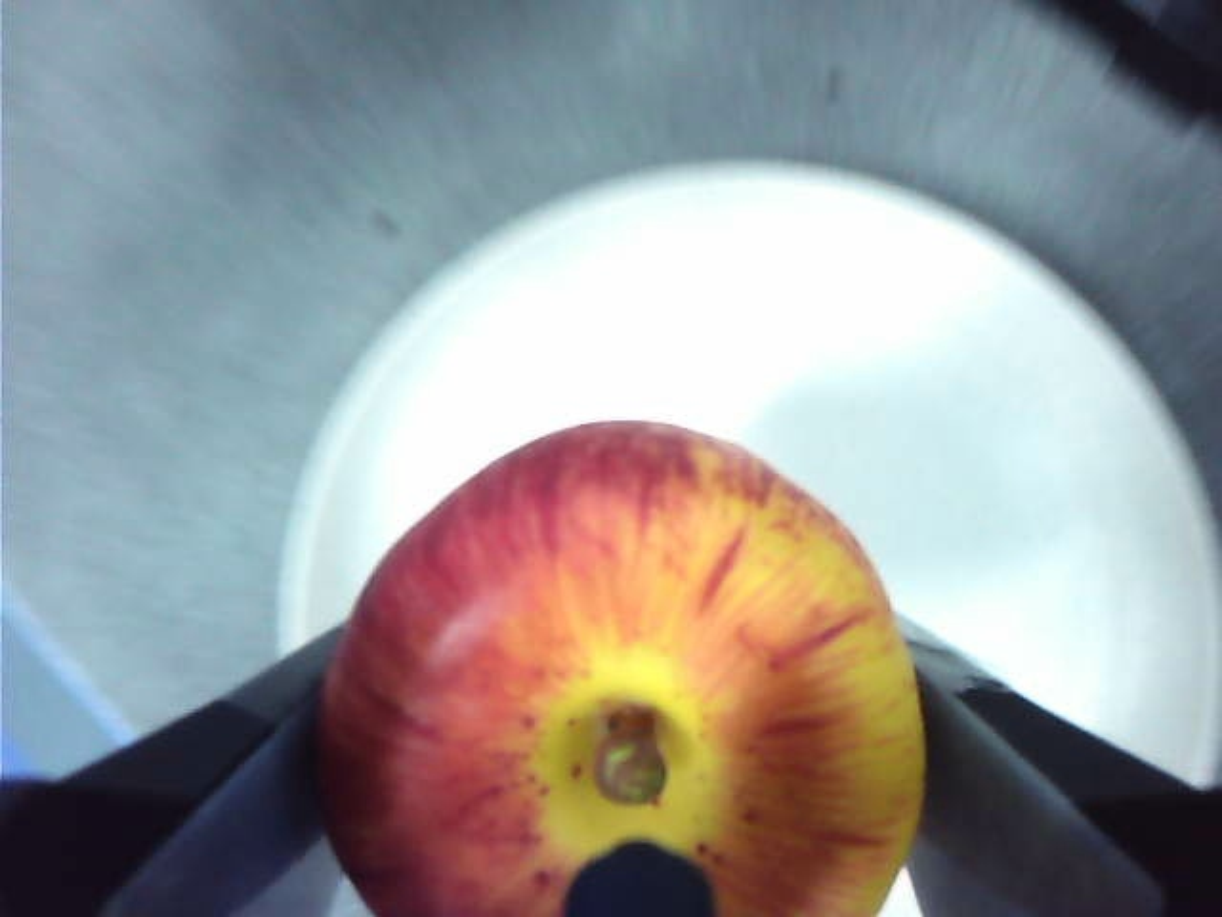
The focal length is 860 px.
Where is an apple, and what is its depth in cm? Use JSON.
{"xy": [631, 640], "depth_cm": 8.5}
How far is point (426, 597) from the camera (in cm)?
8.8
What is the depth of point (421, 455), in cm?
22.1
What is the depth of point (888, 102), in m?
0.22
